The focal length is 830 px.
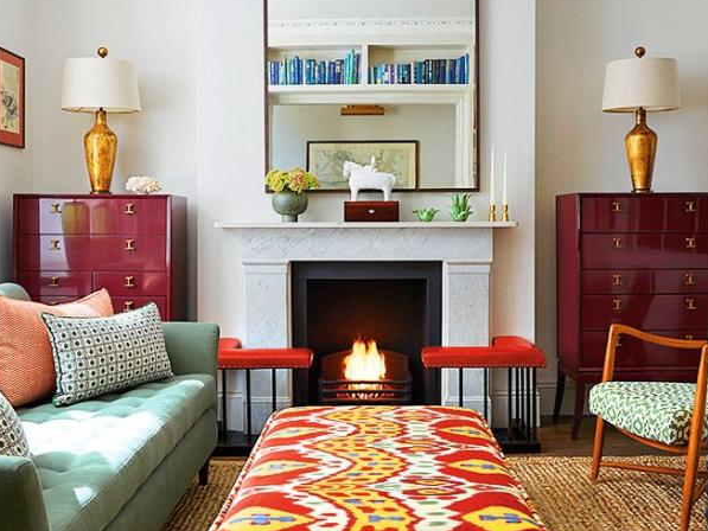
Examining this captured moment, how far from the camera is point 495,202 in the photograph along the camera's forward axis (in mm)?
4546

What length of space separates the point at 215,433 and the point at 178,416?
0.68 metres

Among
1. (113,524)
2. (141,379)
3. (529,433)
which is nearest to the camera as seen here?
(113,524)

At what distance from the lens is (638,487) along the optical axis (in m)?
3.46

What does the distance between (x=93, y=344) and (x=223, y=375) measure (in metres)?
1.32

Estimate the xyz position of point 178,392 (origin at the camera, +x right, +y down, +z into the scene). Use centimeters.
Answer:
(-64, 46, 306)

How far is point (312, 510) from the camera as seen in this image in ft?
6.54

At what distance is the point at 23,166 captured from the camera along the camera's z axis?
468 cm

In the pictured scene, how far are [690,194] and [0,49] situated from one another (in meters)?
3.65

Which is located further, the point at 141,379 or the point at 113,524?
the point at 141,379

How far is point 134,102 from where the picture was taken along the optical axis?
4.43 m

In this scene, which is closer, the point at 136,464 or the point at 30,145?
the point at 136,464

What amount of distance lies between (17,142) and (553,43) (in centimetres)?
304

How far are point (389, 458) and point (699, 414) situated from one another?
3.99 ft

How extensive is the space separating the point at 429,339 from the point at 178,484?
193 centimetres

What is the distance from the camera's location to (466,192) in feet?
15.0

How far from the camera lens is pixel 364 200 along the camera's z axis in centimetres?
451

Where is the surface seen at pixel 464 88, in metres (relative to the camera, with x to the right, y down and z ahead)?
(0.60, -0.97, 4.50)

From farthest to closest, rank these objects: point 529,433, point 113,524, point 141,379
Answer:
1. point 529,433
2. point 141,379
3. point 113,524

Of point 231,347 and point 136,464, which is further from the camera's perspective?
point 231,347

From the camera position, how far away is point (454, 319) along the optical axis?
14.5 ft

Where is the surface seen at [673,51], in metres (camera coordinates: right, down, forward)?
(1.85, -1.24, 4.75)

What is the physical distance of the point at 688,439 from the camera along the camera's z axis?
3.01 meters
